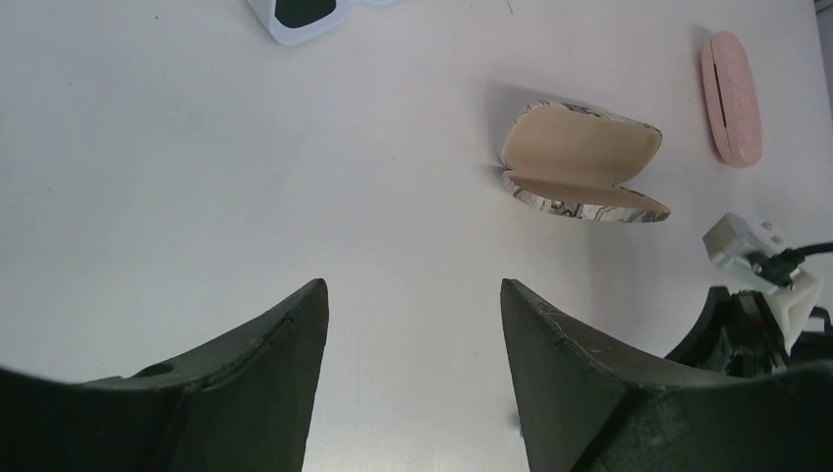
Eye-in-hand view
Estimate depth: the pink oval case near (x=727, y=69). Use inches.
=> approximately 18.5 inches
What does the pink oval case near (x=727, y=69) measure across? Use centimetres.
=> approximately 5.5 centimetres
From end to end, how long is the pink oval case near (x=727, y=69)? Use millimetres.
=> approximately 158 millimetres
